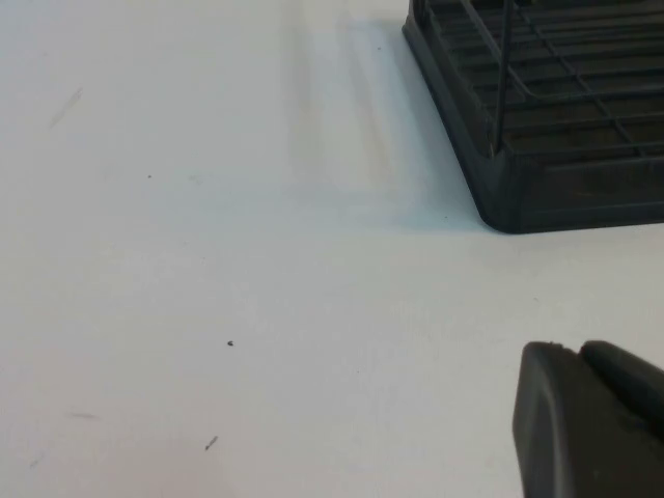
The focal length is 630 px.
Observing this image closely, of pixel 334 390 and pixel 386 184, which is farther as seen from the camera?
pixel 386 184

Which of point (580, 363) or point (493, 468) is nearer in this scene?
point (580, 363)

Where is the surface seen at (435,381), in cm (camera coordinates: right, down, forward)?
(4.8, 5.5, 27.8)

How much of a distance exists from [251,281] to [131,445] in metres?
0.104

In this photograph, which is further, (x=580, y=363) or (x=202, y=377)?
(x=202, y=377)

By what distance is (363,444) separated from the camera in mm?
257

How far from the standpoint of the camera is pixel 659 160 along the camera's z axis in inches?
12.68

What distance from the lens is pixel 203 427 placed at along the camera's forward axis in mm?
270

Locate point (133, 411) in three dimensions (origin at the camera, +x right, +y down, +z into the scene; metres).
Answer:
(-0.085, 0.068, 0.279)

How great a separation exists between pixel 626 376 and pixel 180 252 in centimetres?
28.9

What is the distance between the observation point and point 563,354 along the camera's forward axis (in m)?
0.107

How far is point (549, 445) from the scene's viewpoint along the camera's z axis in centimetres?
7.9

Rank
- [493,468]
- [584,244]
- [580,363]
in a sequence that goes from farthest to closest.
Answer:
[584,244] → [493,468] → [580,363]

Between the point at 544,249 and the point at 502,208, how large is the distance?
32 mm

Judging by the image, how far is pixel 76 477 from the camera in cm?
25.7

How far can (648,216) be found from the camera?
0.344 meters

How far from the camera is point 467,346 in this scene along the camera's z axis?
29.1cm

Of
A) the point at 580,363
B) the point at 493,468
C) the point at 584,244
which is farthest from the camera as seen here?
the point at 584,244

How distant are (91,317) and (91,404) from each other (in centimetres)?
5.5

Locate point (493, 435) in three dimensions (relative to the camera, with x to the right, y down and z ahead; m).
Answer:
(0.068, 0.072, 0.255)

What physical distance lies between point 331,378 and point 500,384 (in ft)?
0.242

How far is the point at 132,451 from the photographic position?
264 millimetres

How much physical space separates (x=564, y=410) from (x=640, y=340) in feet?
0.734
